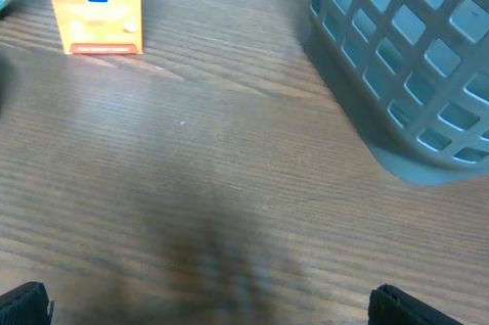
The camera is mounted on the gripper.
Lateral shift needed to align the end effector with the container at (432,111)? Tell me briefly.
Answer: 0.135m right, roughly.
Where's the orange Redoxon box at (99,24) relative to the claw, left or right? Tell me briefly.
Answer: Left, I think.
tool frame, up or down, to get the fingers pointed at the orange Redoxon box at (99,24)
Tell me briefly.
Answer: The gripper should go up.
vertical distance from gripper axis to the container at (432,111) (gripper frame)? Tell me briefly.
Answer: Approximately 0.024m up.
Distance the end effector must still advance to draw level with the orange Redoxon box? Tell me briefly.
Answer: 0.230m.
